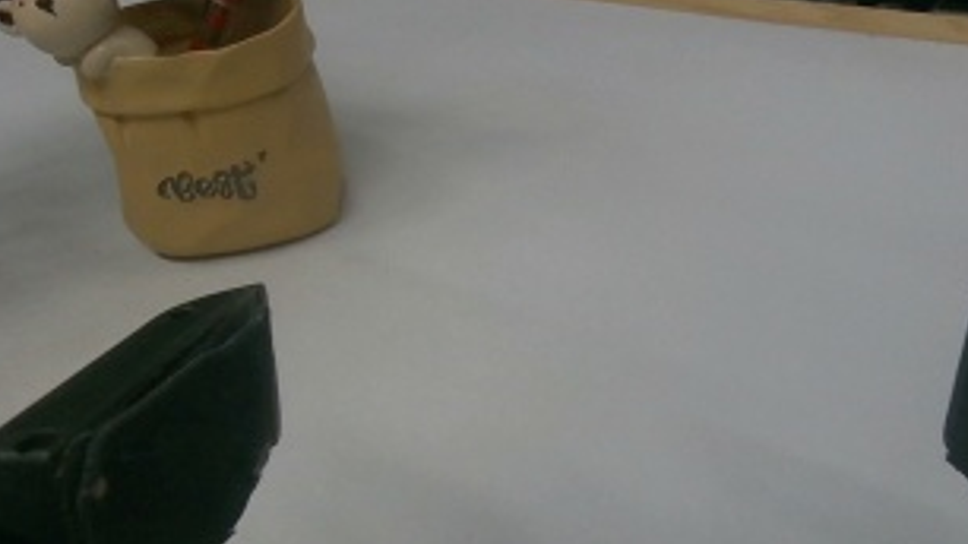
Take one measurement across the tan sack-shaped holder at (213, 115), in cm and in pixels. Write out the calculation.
True size ≈ 7.1 cm
Opposite edges: (110, 147), (323, 96)
Size in the image = √((323 - 110)² + (147 - 96)²) = 219 px
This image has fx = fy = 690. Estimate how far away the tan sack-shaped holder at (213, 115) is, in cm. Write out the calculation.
Distance = focal length × true size / size in the image = 690 × 7.1 / 219 = 22.4 cm
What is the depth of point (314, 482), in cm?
17.9
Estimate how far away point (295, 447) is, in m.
0.187
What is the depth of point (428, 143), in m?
0.312
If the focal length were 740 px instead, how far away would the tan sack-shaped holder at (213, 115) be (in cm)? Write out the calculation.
Distance = focal length × true size / size in the image = 740 × 7.1 / 219 = 24.0 cm
